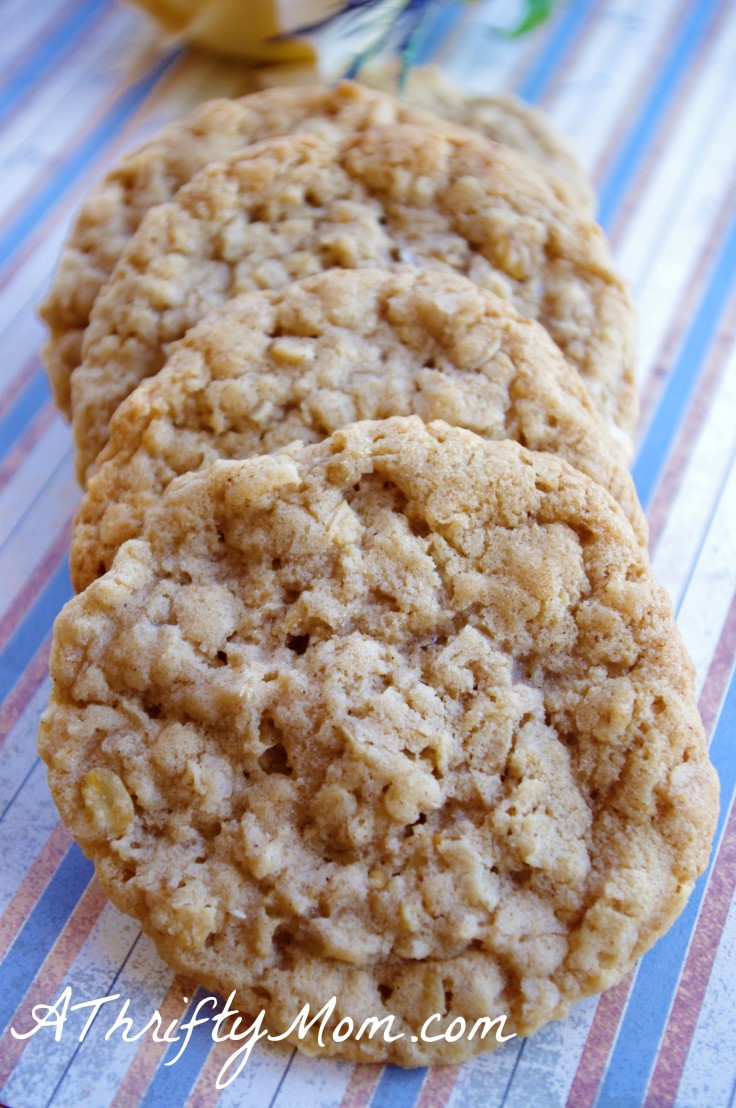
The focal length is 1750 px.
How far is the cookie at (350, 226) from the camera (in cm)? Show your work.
Edge pixels: (70, 374), (634, 331)
Real size ≈ 8.4 cm
Size in pixels = √((634 - 70)² + (374 - 331)²) = 566 px
Depth = focal length · real size / size in pixels = 1750 · 8.4 / 566 = 26.0 cm
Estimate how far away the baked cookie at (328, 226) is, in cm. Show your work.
Edge pixels: (72, 371), (634, 322)
Real size ≈ 8.4 cm
Size in pixels = √((634 - 72)² + (371 - 322)²) = 564 px
Depth = focal length · real size / size in pixels = 1750 · 8.4 / 564 = 26.1 cm
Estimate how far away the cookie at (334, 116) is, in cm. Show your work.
Edge pixels: (44, 365), (569, 153)
Real size ≈ 8.9 cm
Size in pixels = √((569 - 44)² + (365 - 153)²) = 566 px
Depth = focal length · real size / size in pixels = 1750 · 8.9 / 566 = 27.5 cm
